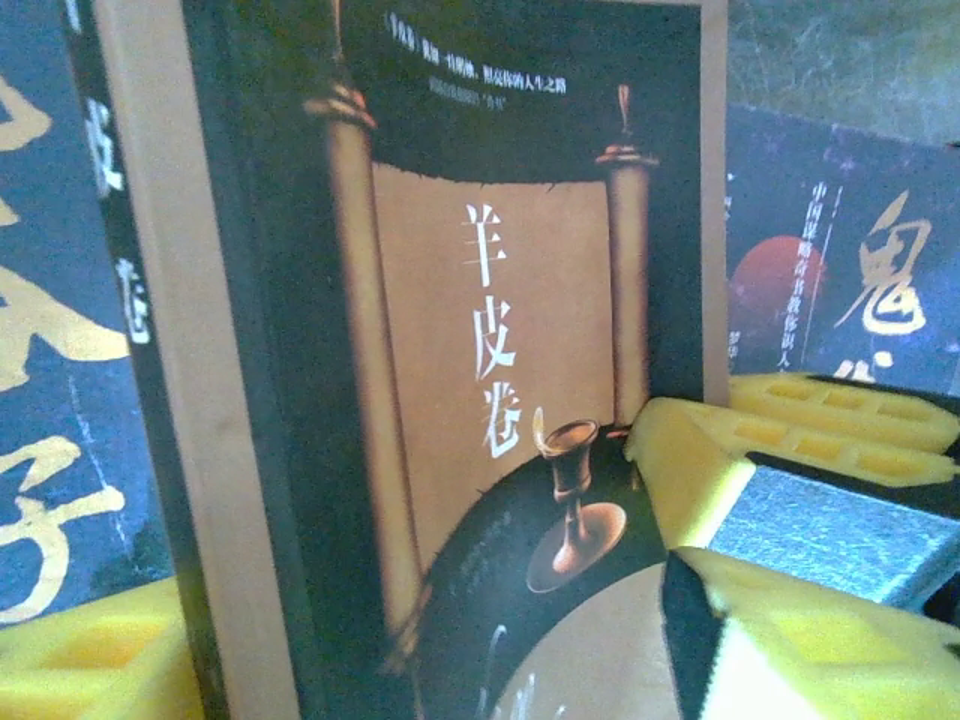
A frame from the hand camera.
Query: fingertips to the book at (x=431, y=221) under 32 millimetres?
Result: Nope.
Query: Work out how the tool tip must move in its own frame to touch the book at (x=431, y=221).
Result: Left 9 millimetres, then up 49 millimetres, then forward 33 millimetres.
